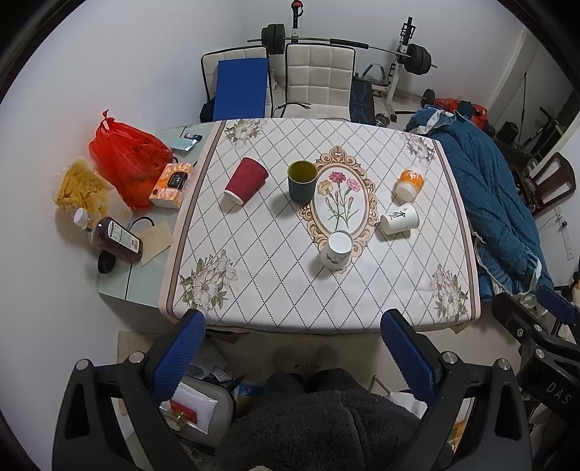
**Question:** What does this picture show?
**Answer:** Several cups sit on a table with a quilted, flower-patterned cover in a cluttered room, seen from above with black gripper parts in the foreground.

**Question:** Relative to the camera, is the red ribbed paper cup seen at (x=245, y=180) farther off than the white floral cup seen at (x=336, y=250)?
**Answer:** yes

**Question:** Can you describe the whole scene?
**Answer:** A table with a white diamond-patterned cover and floral decorations holds a handful of cups, some standing and some lying on their sides. A side surface on the left holds bags, a dark bottle and other items, while chairs and a barbell are at the back and blue fabric is draped on the right. Black gripper parts and a person's dark clothing are visible at the bottom.

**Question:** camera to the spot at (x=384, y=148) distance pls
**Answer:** I'd say 26.4 inches.

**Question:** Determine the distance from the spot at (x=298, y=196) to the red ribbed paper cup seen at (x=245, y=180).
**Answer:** Around 5.5 inches.

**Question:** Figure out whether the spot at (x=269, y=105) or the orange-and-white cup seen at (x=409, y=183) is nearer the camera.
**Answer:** That's the orange-and-white cup seen at (x=409, y=183).

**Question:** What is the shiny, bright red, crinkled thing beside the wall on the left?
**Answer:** A plastic bag

